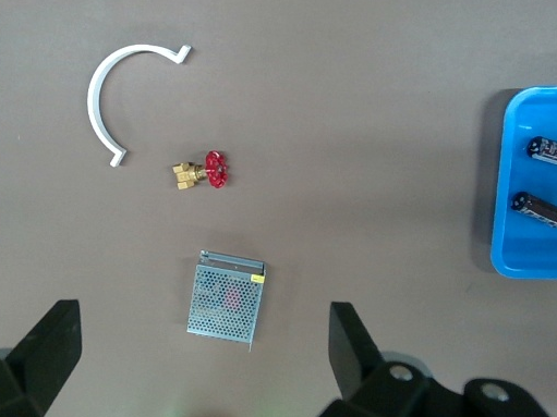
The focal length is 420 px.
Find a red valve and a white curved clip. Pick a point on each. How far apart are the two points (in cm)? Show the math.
Red valve: pixel (217, 169), depth ≈ 57.0 cm
White curved clip: pixel (105, 68), depth ≈ 58.3 cm
Difference in the image plane ≈ 21.0 cm
Depth difference = 58.3 − 57.0 = 1.3 cm
Distance = √(difference in the image plane² + depth difference²) = √(21.0² + 1.3²) = 21.0 cm
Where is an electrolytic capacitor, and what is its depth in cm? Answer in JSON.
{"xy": [524, 204], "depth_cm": 56.9}
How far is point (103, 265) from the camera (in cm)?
65.5
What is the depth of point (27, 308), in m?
0.68
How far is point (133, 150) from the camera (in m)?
0.62
